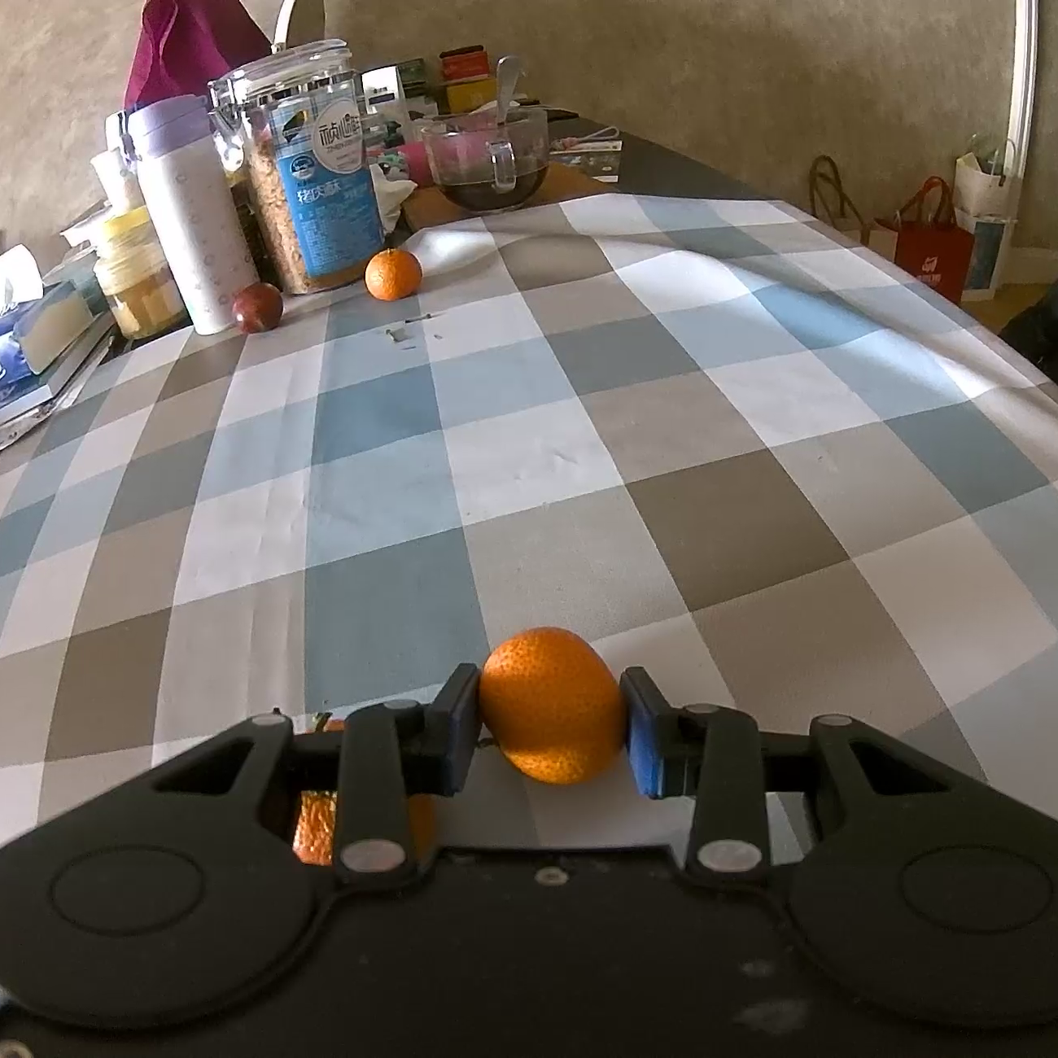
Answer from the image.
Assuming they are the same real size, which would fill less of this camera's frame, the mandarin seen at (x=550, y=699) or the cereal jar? the cereal jar
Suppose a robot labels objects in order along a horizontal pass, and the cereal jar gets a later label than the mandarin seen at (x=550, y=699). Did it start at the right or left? right
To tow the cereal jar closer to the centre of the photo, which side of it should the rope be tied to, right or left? right
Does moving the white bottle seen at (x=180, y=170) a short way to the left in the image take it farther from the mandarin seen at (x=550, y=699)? yes
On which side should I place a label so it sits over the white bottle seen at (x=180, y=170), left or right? left
